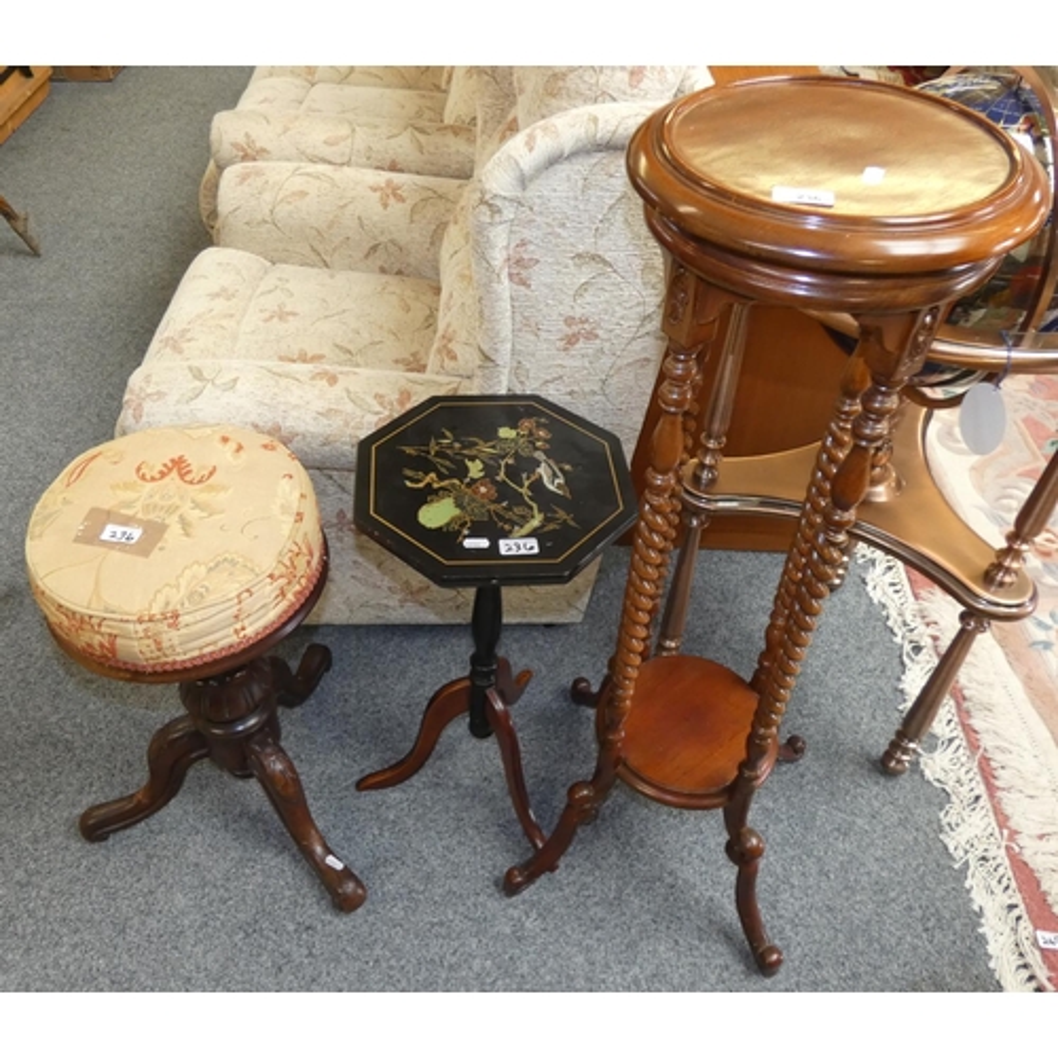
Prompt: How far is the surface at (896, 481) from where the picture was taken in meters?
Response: approximately 1.9 meters

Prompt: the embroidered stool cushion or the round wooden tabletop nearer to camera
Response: the round wooden tabletop

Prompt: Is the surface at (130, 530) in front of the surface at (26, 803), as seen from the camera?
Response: yes

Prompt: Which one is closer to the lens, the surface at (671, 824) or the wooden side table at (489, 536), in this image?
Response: the wooden side table at (489, 536)

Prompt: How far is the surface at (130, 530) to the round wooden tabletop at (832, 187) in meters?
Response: approximately 0.8 meters

